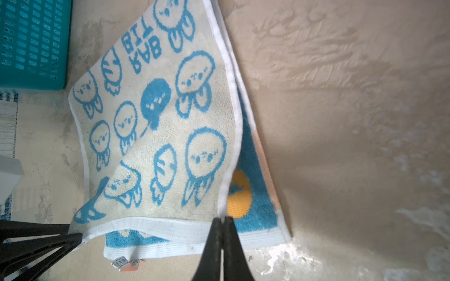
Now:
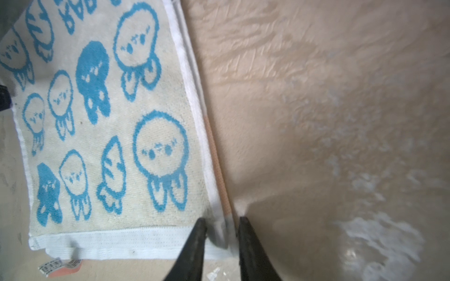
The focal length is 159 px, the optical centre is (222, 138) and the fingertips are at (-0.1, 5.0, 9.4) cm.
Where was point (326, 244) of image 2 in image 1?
[391, 229]
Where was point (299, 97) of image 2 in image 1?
[373, 105]
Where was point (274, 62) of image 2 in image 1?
[350, 76]
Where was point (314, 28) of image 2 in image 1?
[390, 51]
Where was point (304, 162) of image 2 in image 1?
[374, 158]
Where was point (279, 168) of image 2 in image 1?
[349, 163]
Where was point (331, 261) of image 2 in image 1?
[395, 243]
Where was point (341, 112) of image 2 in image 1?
[412, 119]
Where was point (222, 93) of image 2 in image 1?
[297, 97]
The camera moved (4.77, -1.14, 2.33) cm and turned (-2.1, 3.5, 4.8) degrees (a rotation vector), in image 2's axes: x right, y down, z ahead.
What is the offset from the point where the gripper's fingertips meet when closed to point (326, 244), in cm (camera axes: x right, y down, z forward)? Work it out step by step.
Match in image 1: (391, 229)
Lens distortion: small
Without the rotation = (391, 229) rotated by (2.1, -3.5, -4.8) degrees = (375, 203)
Parallax in x = 375 − 326 = 49 px
Pixels from centre = 375 − 222 = 153 px
Depth = (focal length × move right − pixels from centre × move ahead) ÷ parallax = (159 × 4.77 − 153 × 2.33) ÷ 49 = (758.43 − 356.49) ÷ 49 = 401.94 ÷ 49 = 8.2 cm
Right of the camera ≈ 5.4 cm
Down from the camera ≈ 5.2 cm
From the fingertips = (right, down, depth) − fingertips = (5.4, 5.2, 8.2) − (-0.1, 5.0, 9.4) = (5.5, 0.2, -1.2) cm
Between the fingers? no
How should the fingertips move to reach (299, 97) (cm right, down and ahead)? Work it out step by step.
Match in image 1: (373, 105)
Lens distortion: small
Without the rotation = (373, 105) rotated by (2.1, -3.5, -4.8) degrees = (354, 89)
Parallax in x = 354 − 299 = 55 px
Pixels from centre = 354 − 222 = 132 px
Depth = (focal length × move right − pixels from centre × move ahead) ÷ parallax = (159 × 4.77 − 132 × 2.33) ÷ 55 = (758.43 − 307.56) ÷ 55 = 450.87 ÷ 55 = 8.2 cm
Right of the camera ≈ 4.0 cm
Down from the camera ≈ -1.9 cm
From the fingertips = (right, down, depth) − fingertips = (4.0, -1.9, 8.2) − (-0.1, 5.0, 9.4) = (4.1, -6.9, -1.2) cm
Between the fingers? no
